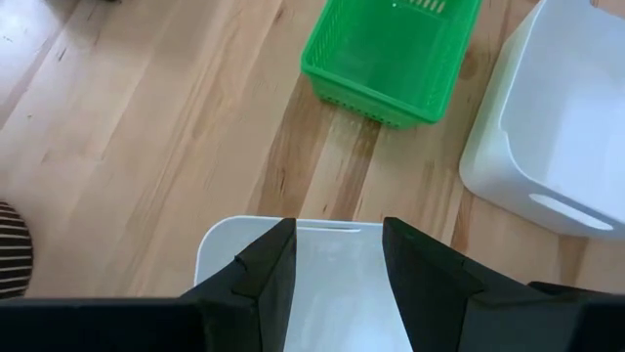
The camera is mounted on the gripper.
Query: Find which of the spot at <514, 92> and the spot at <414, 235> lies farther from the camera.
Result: The spot at <514, 92>.
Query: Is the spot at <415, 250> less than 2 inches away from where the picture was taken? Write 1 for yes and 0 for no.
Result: 0
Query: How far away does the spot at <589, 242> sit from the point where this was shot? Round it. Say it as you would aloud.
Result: Eleven inches.
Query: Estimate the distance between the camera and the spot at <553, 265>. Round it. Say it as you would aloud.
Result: Eleven inches.
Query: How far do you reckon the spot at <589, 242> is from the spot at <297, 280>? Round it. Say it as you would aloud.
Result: Ten inches.
